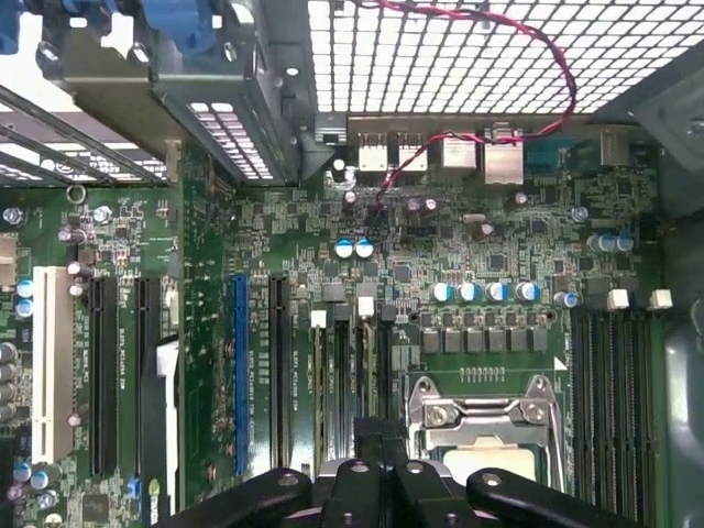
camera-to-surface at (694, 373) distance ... 20.1 cm
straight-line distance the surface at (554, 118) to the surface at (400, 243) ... 8.4 cm
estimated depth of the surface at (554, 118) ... 17.8 cm
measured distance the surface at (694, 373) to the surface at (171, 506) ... 22.8 cm
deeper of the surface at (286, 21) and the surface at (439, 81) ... the surface at (439, 81)
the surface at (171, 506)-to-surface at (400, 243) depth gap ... 7.5 cm
